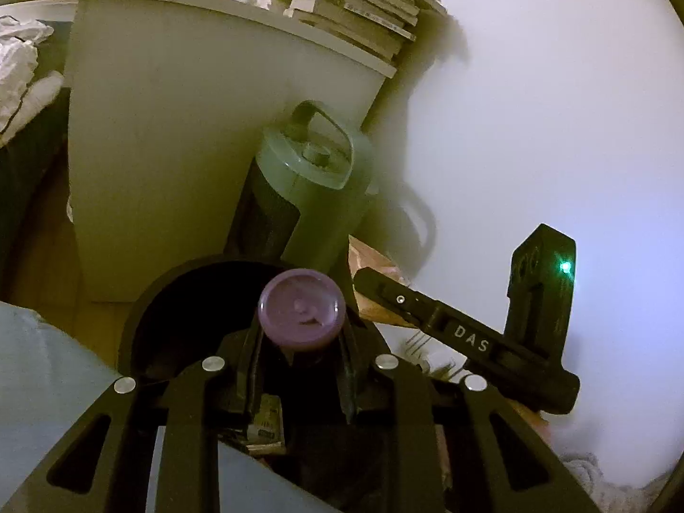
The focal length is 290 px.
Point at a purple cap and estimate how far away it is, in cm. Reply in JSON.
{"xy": [302, 310], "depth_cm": 9.6}
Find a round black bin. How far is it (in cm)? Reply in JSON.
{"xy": [205, 300], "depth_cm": 30.9}
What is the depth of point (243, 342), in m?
0.092
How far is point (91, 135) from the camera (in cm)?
38.0
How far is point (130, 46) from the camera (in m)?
0.311
